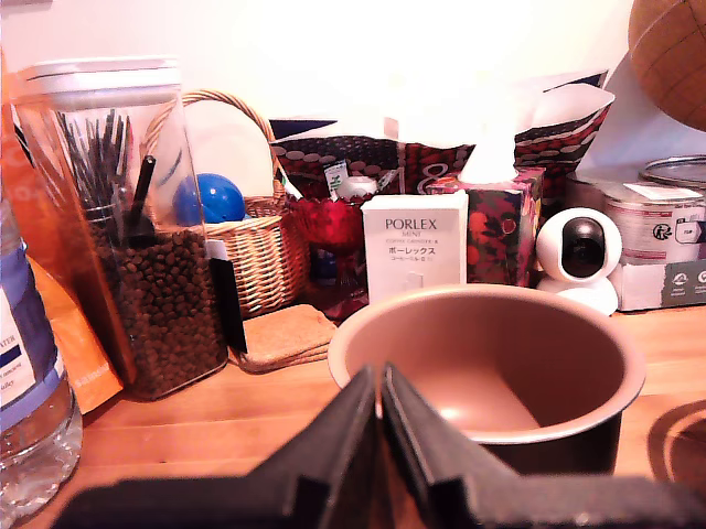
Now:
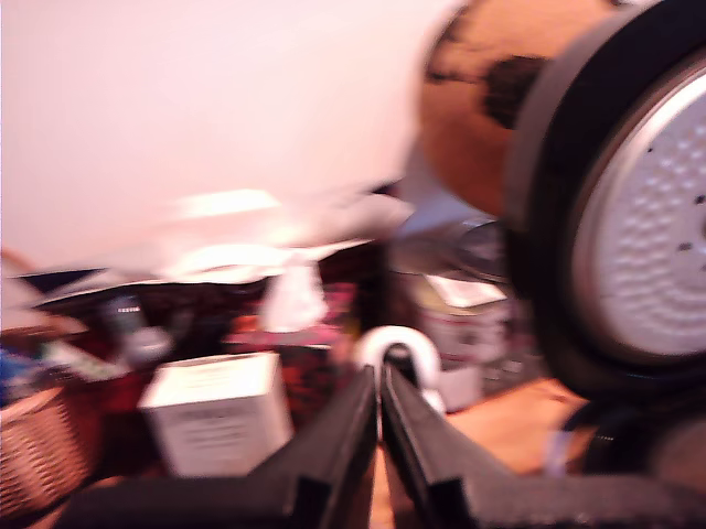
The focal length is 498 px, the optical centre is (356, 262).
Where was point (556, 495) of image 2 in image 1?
on the gripper
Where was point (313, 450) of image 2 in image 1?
on the gripper
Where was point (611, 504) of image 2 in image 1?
on the gripper
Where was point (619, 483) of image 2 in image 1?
on the gripper
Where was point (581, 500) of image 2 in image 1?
on the gripper
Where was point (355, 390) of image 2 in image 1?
on the gripper
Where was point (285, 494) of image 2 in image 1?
on the gripper
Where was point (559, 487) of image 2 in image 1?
on the gripper
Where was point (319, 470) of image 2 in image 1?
on the gripper
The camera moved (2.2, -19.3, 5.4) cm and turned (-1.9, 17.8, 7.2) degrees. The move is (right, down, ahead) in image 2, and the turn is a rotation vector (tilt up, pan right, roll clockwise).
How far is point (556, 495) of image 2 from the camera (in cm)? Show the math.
Match in image 1: it moves with the camera, so can't triangulate
Depth ≈ 5.4 cm
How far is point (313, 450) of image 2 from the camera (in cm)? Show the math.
Match in image 1: it moves with the camera, so can't triangulate
Depth ≈ 8.8 cm
